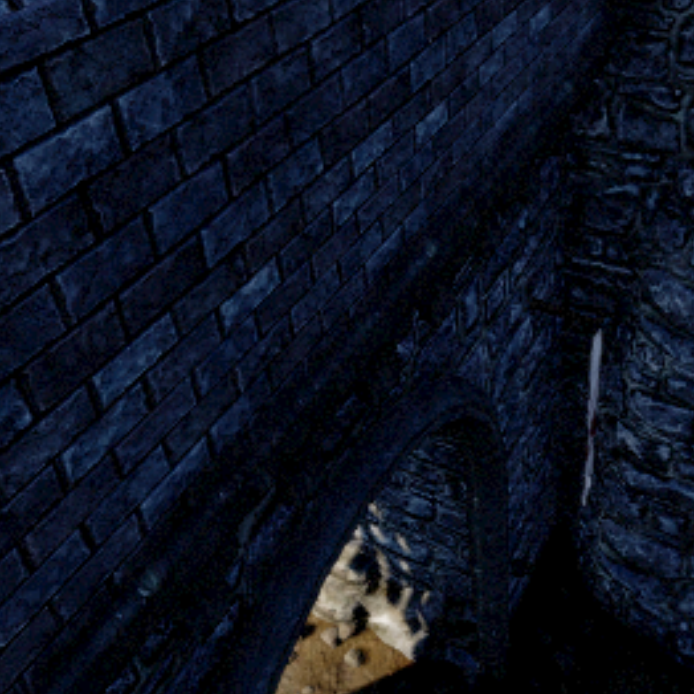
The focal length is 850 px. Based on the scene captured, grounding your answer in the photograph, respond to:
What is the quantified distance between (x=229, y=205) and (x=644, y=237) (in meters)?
7.19

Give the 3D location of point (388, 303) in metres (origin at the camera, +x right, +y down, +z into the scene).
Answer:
(0.27, -0.30, 5.28)

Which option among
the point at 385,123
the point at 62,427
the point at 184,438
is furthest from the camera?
the point at 385,123

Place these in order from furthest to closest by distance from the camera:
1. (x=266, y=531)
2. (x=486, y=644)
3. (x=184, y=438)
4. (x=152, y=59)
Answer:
(x=486, y=644)
(x=266, y=531)
(x=184, y=438)
(x=152, y=59)

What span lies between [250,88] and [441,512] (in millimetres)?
8140

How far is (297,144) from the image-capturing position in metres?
4.07

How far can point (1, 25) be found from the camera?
2575 millimetres

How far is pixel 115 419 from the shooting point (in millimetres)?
3610

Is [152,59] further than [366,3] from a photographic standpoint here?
No

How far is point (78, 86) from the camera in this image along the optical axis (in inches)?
114

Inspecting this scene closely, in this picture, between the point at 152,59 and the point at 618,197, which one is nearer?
the point at 152,59

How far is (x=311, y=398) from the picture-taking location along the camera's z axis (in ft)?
15.7

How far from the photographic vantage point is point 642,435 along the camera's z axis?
10699 millimetres

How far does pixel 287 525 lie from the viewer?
6209mm

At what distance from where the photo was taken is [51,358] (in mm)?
3214

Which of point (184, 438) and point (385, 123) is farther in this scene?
point (385, 123)

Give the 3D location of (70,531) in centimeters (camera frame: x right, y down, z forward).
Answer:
(-106, 68, 360)

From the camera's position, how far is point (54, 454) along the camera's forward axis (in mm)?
3387

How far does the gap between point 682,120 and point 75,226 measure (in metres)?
7.31

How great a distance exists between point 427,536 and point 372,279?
699 centimetres

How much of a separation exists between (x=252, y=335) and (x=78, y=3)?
188cm

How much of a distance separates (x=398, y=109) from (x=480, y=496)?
6.06 m

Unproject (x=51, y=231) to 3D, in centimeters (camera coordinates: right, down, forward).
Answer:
(-101, -42, 301)
